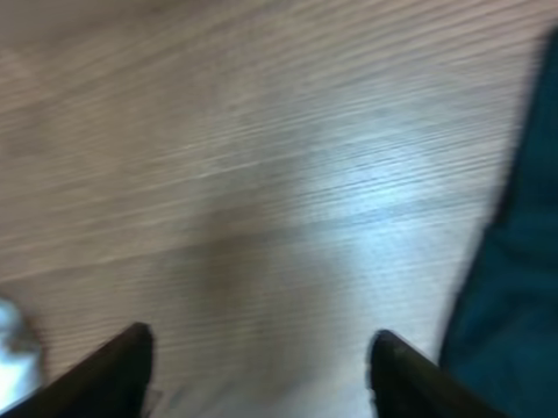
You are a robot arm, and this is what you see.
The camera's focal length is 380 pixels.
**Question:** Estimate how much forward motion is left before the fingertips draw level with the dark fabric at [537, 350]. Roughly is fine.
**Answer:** approx. 10 cm

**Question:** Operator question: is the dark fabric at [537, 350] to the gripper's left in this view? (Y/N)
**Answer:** N

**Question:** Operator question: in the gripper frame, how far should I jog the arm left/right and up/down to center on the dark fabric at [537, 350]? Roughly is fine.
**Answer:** right by 17 cm, down by 11 cm

